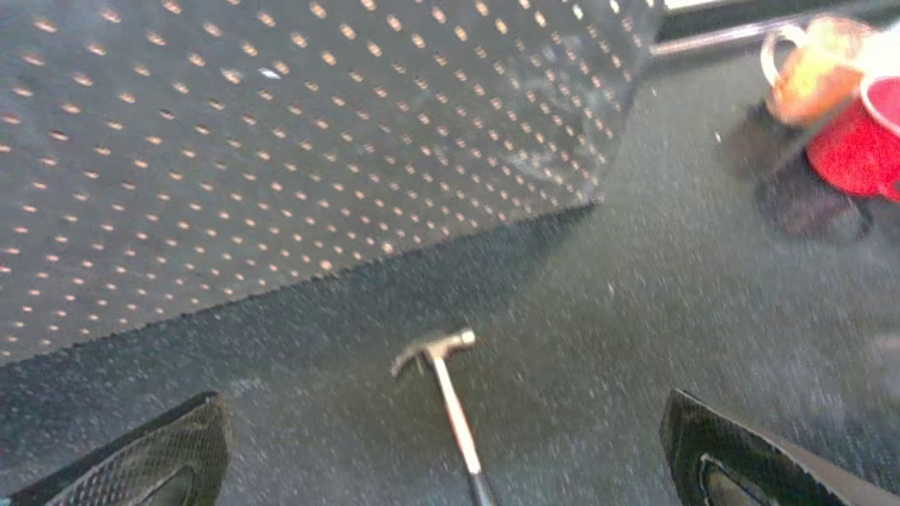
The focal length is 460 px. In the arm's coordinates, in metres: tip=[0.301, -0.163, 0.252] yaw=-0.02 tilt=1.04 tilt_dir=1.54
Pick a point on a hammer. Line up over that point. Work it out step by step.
Hammer: pixel (453, 398)
Spot straight below the gripper: (436, 488)
Error right in the image: about 0.010 m
Error up in the image: about 0.059 m
Image right, in the arm's axes = (cos(yaw), sin(yaw)) = (cos(-0.02), sin(-0.02)) = (1.000, -0.020)
Image up, in the arm's axes = (-sin(yaw), cos(yaw)) = (0.020, 1.000)
Move = error right * image right + error up * image up = 0.010 * (1.000, -0.020) + 0.059 * (0.020, 1.000) = (0.011, 0.059) m
Goal = tip + move = (0.301, -0.163) + (0.011, 0.059) = (0.312, -0.104) m
Distance to move = sqrt(0.011^2 + 0.059^2) = 0.060 m
Lined up already (within 0.02 m)? 0.060 >= 0.02, so no
